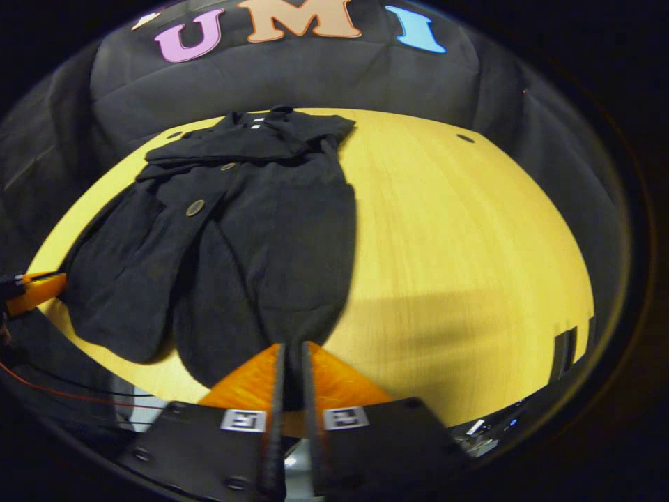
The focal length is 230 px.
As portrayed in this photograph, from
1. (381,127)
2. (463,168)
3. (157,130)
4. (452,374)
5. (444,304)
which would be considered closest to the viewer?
(452,374)

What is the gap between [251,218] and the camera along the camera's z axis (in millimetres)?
200

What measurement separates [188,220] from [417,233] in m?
0.226

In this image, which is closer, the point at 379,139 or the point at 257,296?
the point at 257,296

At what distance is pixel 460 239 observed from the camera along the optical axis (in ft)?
0.728

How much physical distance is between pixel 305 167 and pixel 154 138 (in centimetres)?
76.6

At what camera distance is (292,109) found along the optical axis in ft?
1.304

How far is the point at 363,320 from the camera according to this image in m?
0.154

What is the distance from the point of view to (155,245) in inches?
6.84

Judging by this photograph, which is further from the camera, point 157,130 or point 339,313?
point 157,130

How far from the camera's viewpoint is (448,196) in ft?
0.921

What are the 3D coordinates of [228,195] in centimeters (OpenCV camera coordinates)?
(-10.8, -7.0, 21.8)

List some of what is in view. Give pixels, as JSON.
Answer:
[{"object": "garment", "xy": [264, 251]}]

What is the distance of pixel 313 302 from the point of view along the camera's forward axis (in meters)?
0.153

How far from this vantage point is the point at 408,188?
0.283 metres

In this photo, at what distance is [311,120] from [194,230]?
339 millimetres

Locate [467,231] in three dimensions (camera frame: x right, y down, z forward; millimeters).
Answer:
(154, -28, 232)

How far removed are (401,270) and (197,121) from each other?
0.905m
